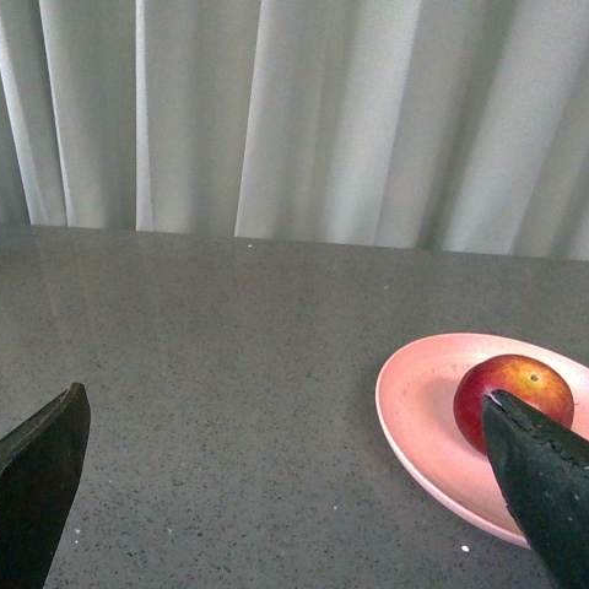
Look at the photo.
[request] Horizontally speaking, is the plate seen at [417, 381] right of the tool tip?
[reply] yes
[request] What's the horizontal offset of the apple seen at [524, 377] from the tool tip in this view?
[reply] Roughly 20.6 cm to the right for the apple seen at [524, 377].
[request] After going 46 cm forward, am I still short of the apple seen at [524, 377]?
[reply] no
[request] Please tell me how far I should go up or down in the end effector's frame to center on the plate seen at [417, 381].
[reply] In the tool frame, the vertical correction needed to align with the plate seen at [417, 381] is 22.4 cm down.
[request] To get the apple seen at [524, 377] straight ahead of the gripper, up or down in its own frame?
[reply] For pointing at the apple seen at [524, 377], the required vertical shift in the gripper's frame is down.
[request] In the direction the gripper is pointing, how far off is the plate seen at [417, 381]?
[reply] Roughly 28.2 cm ahead of the tips.
